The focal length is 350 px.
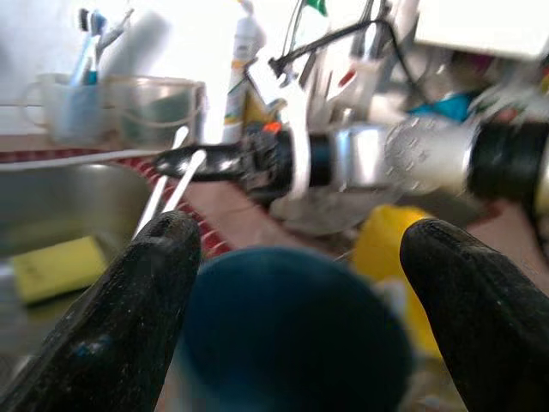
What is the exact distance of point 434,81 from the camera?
0.731 m

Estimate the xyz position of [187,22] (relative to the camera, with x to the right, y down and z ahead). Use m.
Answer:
(-0.133, -0.276, 0.517)

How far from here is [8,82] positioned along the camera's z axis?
42.5 cm

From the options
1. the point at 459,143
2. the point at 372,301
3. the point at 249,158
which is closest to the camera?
the point at 372,301

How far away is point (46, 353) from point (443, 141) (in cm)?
24.6

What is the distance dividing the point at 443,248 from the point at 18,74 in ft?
1.738

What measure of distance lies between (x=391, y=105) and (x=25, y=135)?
0.690 meters

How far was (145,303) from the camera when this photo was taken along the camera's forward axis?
63 millimetres

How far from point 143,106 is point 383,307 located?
15.44 inches

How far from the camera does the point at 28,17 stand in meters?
0.410

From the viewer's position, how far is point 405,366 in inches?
4.62

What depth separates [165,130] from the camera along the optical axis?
449 mm

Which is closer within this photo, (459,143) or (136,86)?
(459,143)

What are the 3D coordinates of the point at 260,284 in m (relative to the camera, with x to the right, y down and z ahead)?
(-0.007, 0.037, 0.161)

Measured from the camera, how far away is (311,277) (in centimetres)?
16.2

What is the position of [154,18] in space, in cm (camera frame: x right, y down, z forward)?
(-17.4, -27.0, 49.3)

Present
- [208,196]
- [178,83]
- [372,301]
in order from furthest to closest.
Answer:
[178,83] > [208,196] > [372,301]

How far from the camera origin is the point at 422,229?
0.094m

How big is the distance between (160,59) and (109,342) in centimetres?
54.9

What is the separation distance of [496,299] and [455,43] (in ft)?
2.260

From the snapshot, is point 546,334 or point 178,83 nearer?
point 546,334

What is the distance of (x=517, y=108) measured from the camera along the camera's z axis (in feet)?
2.073

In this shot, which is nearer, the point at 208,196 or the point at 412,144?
the point at 412,144
